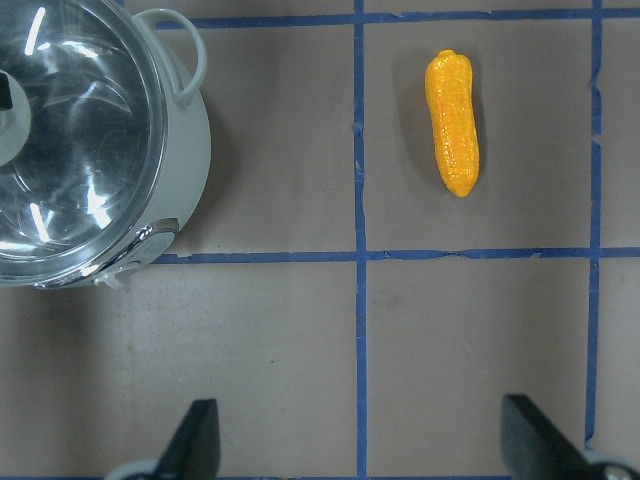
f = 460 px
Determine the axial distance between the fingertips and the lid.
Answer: 0.243m
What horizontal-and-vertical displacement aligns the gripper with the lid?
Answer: Left by 0.214m, up by 0.146m
